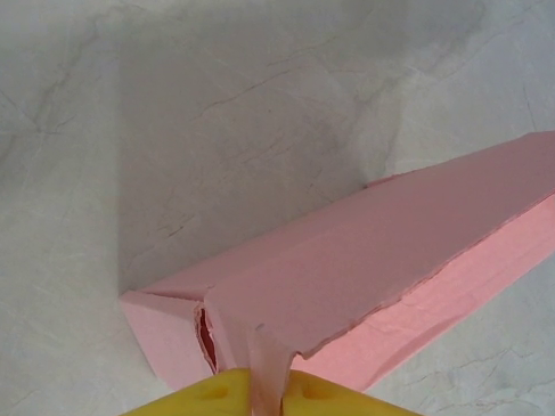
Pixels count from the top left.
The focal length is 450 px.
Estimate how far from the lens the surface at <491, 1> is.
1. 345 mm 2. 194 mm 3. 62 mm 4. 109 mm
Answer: 1
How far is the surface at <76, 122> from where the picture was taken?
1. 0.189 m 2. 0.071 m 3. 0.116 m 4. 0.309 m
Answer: 1
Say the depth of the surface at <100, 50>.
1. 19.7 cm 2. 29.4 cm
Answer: 1
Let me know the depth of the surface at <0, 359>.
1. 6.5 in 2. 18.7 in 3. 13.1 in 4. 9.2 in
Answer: 1
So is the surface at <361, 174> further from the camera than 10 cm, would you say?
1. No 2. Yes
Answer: 2
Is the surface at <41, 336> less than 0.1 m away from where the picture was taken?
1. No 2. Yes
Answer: 1
